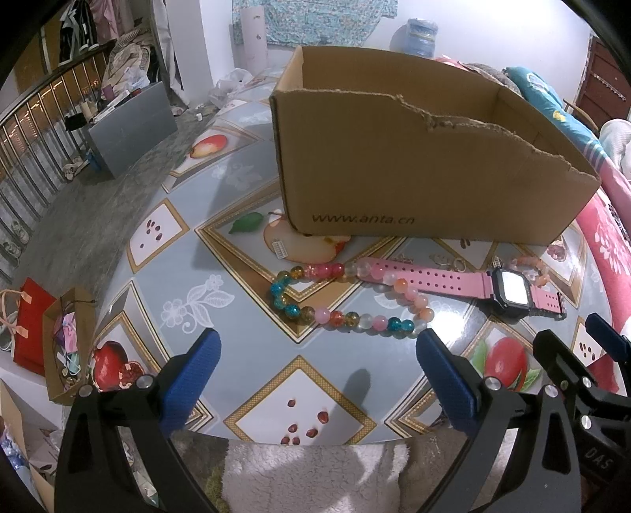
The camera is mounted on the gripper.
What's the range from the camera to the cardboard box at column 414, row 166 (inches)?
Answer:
4.9
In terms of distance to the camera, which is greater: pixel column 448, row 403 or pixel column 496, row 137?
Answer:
pixel column 496, row 137
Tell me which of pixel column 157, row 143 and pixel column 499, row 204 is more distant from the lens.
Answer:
pixel column 157, row 143
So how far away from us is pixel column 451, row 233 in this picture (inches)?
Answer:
7.1
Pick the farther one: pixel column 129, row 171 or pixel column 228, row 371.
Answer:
pixel column 129, row 171
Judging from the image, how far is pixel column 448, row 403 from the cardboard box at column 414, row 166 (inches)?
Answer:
4.8
